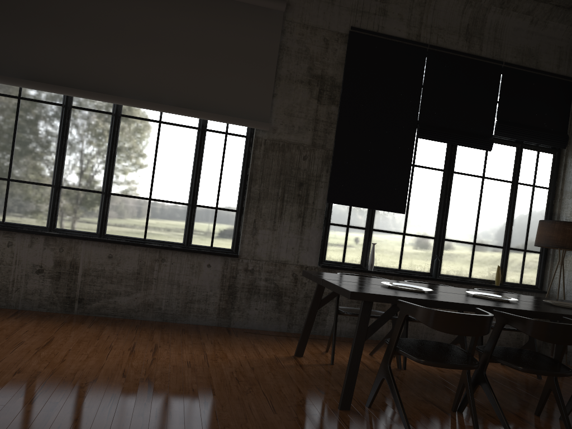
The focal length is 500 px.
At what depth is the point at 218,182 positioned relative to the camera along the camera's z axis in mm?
6786

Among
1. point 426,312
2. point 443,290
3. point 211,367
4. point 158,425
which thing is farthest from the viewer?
point 443,290

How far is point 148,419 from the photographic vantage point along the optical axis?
346cm

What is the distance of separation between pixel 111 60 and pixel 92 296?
3034 mm

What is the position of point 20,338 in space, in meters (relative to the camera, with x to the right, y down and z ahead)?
(-2.66, 1.09, 4.98)

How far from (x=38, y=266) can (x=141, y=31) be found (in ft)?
10.7

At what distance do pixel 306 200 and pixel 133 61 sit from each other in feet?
9.53

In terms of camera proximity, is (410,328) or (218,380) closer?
(218,380)

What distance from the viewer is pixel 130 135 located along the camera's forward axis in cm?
652

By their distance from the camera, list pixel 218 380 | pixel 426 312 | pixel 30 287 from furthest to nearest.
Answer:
1. pixel 30 287
2. pixel 218 380
3. pixel 426 312

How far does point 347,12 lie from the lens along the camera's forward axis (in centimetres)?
700

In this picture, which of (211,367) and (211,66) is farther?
(211,66)

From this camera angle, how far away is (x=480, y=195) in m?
7.65

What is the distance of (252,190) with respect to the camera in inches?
267

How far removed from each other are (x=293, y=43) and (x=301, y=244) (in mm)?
2788

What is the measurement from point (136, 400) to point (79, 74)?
4329mm

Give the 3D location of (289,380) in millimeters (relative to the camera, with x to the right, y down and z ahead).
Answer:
(30, 1448, 4790)

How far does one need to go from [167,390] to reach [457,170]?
547 cm

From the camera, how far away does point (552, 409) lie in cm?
498

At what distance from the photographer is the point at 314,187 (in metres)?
6.98

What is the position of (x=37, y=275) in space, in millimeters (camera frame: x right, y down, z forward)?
(-3133, 562, 6234)

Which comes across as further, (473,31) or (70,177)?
(473,31)

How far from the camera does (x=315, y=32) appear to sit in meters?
6.91
